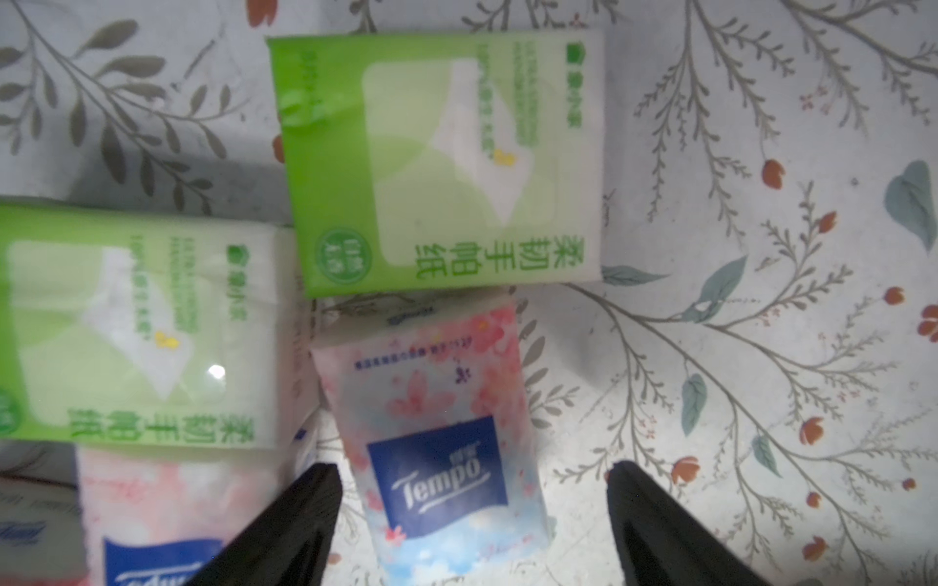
Moving straight along its axis, the tool tip reaches the level of the green packet at 444,133 after 15 mm.
I need to move sideways to line up with the green packet at 444,133, and the move is 5 mm left.
The up/down move of the end effector in its own frame that lines it up with the green packet at 444,133 is 85 mm up.
